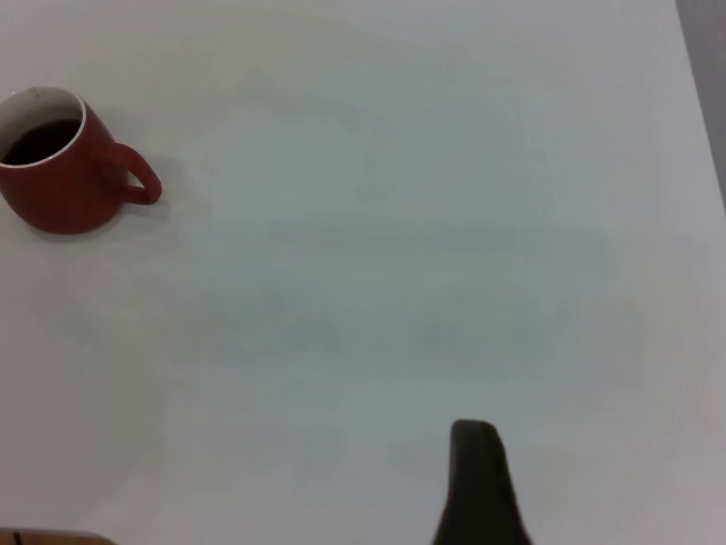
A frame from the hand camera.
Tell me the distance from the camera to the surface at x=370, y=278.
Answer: 22.1 in.
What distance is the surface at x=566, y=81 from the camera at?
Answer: 26.3 in.
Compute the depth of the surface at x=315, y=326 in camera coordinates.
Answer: 21.3 in.
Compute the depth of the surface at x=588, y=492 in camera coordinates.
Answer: 18.8 in.
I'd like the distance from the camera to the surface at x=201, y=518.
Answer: 18.5 in.
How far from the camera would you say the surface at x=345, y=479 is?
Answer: 19.0 in.
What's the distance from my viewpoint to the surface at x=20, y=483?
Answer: 19.0 in.
